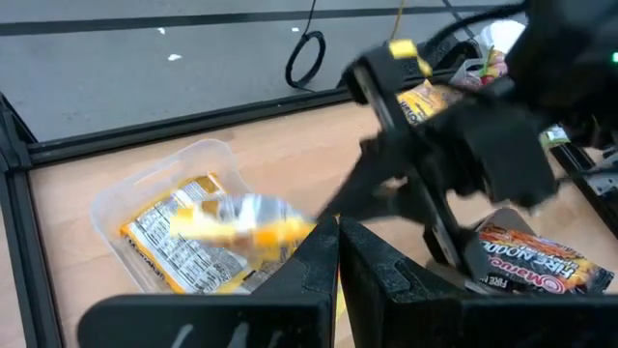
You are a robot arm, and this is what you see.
Input: So how far away from us is the point at (336, 193) in this picture?
[A] 13.8 centimetres [B] 22.7 centimetres
Output: B
Input: Camera distance of the point at (496, 223)?
[A] 66.4 centimetres [B] 42.5 centimetres [C] 103.5 centimetres [D] 161.5 centimetres
Output: B
Input: Which one is closer to the lens, the point at (216, 149) or the point at (492, 104), in this image?
[A] the point at (492, 104) [B] the point at (216, 149)
Output: A
